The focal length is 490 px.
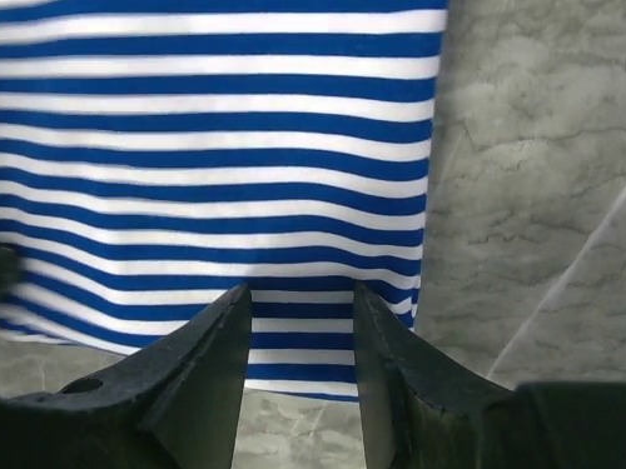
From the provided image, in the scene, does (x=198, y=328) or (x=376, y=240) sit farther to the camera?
(x=376, y=240)

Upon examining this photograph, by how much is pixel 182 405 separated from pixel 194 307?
9.1cm

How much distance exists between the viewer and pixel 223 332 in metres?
0.110

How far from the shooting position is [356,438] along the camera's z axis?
0.174 meters

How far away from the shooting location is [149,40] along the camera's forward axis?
0.137m

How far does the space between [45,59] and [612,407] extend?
0.167 m

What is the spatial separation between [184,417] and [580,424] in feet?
0.211

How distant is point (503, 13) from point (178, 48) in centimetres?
8.5

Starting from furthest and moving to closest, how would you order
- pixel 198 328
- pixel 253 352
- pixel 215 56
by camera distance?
pixel 253 352 → pixel 215 56 → pixel 198 328

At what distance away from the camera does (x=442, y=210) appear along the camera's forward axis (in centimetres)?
13.6

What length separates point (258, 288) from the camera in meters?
0.159

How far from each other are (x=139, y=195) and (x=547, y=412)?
0.477 ft

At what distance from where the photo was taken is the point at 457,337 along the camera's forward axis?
0.486 feet

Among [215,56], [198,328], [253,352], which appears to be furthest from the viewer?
[253,352]

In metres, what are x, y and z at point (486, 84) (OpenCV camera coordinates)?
(0.043, -0.038, 0.122)

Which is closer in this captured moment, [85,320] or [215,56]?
[215,56]

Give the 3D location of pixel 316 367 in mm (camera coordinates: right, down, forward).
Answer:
(1, 44, 164)

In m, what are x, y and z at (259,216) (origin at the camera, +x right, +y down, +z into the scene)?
(-0.016, -0.005, 0.149)

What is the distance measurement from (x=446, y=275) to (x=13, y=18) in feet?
0.491

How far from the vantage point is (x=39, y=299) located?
7.29 inches

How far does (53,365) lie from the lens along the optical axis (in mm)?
208

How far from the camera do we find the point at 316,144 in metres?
0.136

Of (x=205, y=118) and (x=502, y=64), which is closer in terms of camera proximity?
(x=502, y=64)
